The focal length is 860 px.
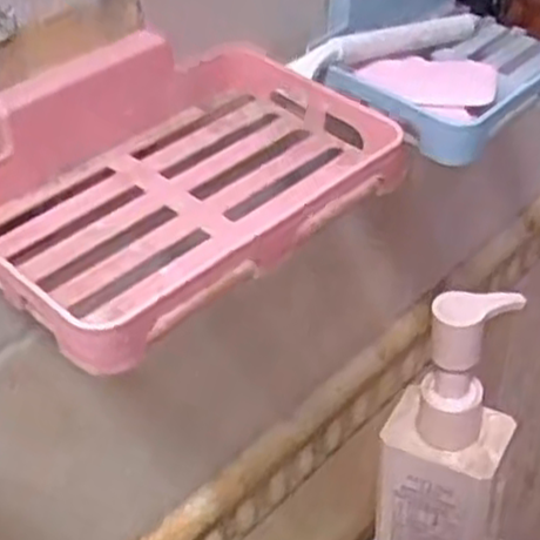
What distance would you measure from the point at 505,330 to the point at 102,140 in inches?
21.42

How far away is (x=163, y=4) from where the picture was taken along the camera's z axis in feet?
0.925

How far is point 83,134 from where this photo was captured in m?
0.274

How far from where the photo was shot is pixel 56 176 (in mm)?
269

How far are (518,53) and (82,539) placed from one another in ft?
0.926

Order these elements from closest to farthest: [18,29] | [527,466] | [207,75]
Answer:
1. [18,29]
2. [207,75]
3. [527,466]

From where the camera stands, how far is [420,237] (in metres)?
0.491

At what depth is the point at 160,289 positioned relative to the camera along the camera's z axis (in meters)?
0.234

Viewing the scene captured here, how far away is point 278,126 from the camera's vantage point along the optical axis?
0.292 m

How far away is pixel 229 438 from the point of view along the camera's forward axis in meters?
0.433

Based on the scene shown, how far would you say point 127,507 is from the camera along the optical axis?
1.290ft

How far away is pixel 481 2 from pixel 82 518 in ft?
0.926

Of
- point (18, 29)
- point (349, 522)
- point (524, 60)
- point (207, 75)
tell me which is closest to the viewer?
point (18, 29)

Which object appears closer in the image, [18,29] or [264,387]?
[18,29]

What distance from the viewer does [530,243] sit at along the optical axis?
2.045 ft

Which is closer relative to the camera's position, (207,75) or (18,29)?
(18,29)

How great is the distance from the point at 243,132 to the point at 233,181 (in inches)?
1.12

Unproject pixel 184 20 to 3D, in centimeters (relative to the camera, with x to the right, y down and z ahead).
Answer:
(-2.8, -8.3, 28.9)

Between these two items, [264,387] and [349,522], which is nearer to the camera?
[264,387]

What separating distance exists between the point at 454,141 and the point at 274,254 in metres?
0.098

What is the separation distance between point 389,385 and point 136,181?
12.14 inches

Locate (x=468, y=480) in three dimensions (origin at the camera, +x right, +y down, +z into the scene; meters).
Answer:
(0.105, 0.111, 0.445)

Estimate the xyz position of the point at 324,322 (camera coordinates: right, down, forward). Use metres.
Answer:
(0.029, 0.028, 0.457)
